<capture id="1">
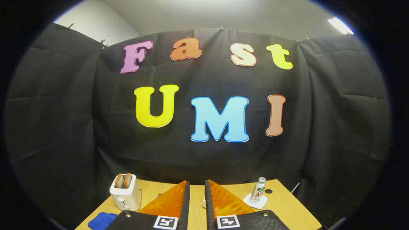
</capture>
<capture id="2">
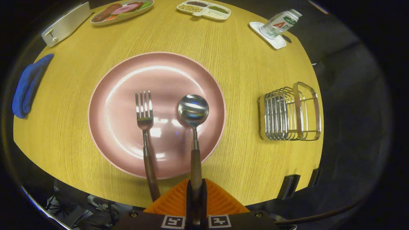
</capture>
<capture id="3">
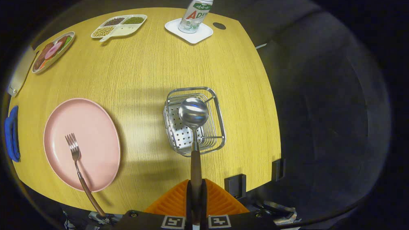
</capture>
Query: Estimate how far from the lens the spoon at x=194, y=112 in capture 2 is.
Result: approx. 18.2 cm
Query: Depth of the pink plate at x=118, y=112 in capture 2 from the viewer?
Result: approx. 17.1 cm
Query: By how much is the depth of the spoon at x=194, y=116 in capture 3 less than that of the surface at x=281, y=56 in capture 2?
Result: 14.9 cm
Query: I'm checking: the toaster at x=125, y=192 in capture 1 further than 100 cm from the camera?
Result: no
